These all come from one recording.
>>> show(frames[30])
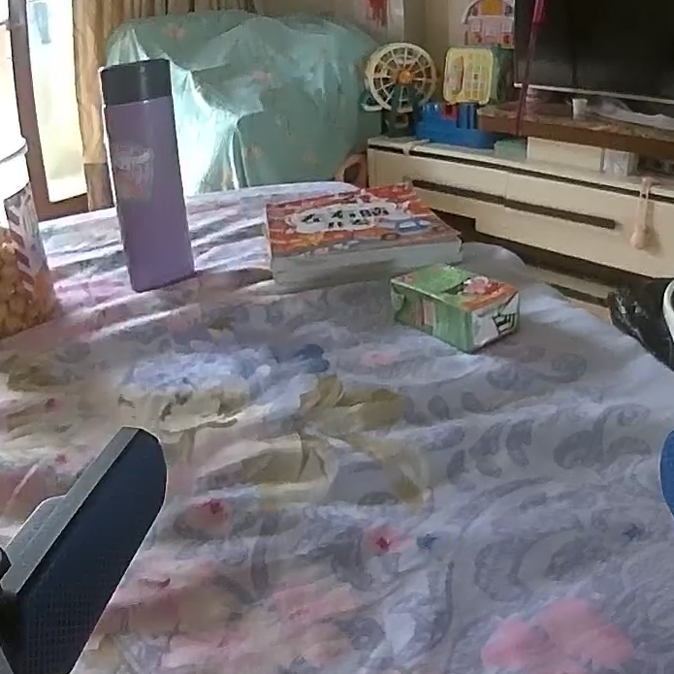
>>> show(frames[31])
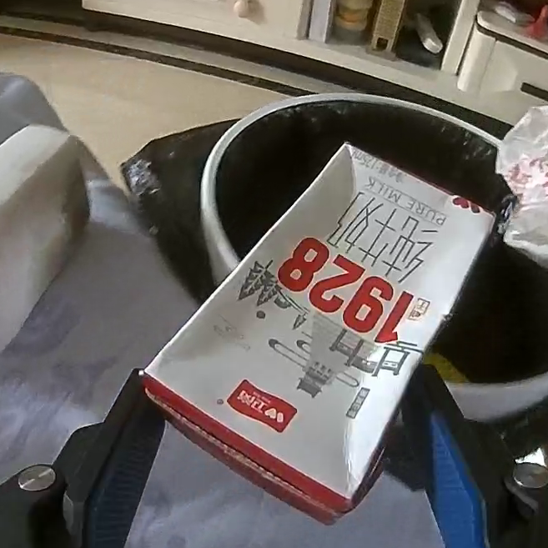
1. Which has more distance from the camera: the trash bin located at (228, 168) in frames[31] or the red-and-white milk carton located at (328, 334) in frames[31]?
trash bin
